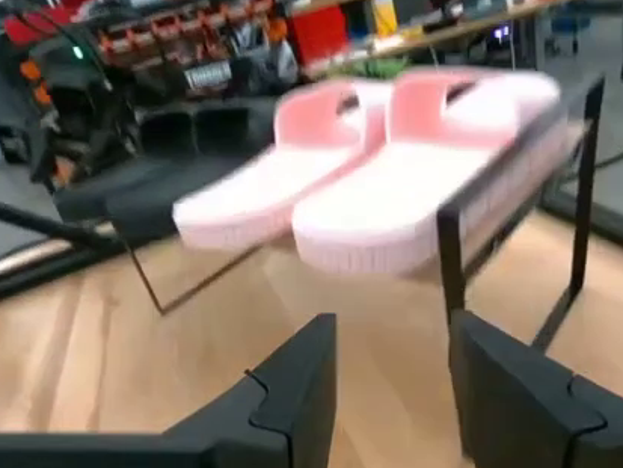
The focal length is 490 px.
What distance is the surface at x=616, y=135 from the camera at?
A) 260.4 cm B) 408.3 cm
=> A
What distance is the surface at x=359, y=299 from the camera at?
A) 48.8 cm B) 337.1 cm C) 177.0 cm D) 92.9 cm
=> A
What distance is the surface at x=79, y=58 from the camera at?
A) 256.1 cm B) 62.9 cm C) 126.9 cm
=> B
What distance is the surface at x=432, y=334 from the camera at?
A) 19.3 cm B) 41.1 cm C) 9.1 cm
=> B
